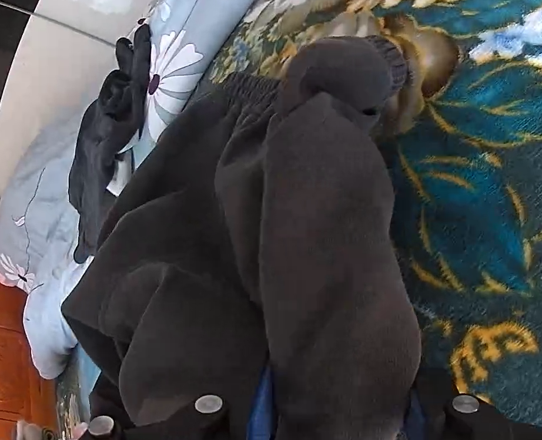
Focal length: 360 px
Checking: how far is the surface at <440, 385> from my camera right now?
I'd say 7.8 cm.
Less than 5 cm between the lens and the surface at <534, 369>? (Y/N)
N
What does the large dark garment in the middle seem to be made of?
soft fabric
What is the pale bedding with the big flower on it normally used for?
keeping warm in bed
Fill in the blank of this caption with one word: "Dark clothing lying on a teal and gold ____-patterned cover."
floral
